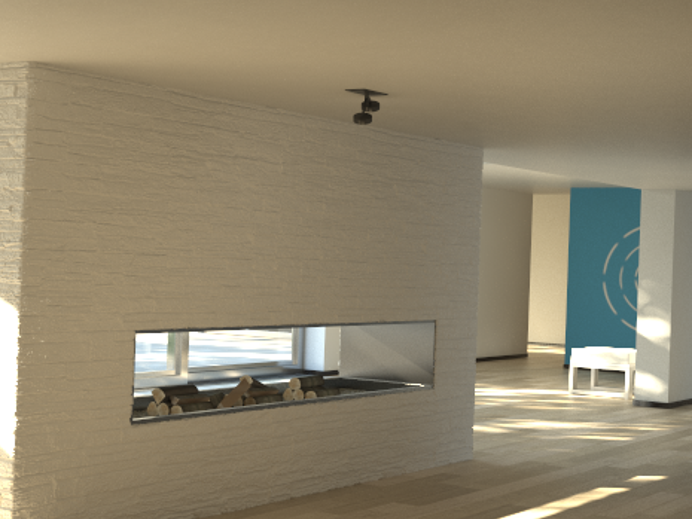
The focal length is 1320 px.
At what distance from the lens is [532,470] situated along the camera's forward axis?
7.88 meters

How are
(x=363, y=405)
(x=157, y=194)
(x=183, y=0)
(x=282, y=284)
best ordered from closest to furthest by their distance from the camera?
(x=183, y=0) < (x=157, y=194) < (x=282, y=284) < (x=363, y=405)

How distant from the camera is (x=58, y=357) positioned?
5.35 metres

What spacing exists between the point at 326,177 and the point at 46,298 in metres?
2.00

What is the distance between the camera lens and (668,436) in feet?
31.9

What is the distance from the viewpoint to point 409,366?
7.94 metres

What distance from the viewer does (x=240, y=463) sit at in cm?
635

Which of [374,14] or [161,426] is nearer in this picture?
[374,14]

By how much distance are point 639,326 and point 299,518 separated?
20.8ft

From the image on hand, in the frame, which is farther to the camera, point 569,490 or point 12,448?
point 569,490

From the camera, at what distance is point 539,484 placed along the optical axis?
740cm

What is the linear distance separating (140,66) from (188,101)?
2.48 feet

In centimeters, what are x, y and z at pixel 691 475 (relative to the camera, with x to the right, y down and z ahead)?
(208, 130, 791)

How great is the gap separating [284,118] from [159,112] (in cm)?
91

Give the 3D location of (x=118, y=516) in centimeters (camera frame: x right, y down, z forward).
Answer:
(-97, 110, 566)

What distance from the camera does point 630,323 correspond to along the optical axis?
1551cm

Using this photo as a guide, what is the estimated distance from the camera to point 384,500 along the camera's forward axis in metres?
6.73

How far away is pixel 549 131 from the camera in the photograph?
7.11 m

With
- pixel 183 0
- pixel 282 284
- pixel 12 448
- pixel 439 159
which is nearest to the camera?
pixel 183 0

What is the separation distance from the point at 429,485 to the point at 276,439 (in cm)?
109

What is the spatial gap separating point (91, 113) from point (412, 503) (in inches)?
102

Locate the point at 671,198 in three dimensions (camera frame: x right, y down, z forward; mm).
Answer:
(2900, -542, 11689)

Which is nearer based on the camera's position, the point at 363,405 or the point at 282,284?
the point at 282,284
